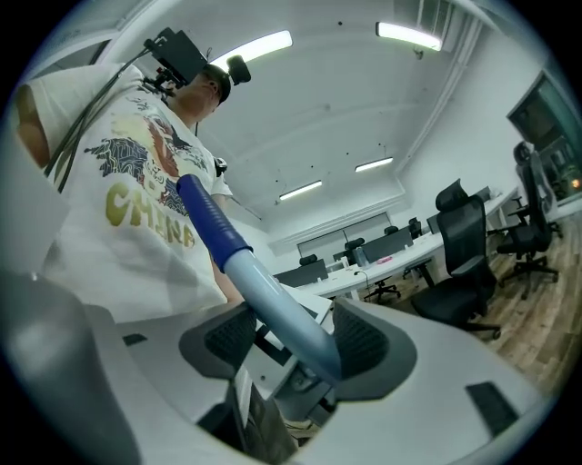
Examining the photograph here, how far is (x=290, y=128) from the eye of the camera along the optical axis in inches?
102.75

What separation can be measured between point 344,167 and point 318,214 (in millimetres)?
1975

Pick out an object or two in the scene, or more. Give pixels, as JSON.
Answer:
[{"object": "handle", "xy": [274, 304]}]

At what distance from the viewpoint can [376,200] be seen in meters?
4.773

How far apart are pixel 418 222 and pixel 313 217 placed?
12.550ft

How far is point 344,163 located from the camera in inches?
164.17

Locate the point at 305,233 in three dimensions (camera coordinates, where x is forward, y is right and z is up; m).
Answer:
(5.295, 0.440, -0.107)

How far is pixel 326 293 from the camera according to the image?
3.903 ft

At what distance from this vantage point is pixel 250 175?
12.124 feet

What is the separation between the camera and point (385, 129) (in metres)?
2.975

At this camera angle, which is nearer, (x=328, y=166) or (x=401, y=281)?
(x=401, y=281)

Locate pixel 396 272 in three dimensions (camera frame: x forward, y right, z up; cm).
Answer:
(107.7, 95.3, -38.2)

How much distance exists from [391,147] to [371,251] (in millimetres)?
4520

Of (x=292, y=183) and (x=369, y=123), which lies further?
(x=292, y=183)

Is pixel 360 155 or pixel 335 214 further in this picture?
pixel 335 214

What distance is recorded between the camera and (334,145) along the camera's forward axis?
3.395 metres

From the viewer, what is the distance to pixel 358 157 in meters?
4.041

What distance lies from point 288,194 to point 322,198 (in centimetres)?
179.2
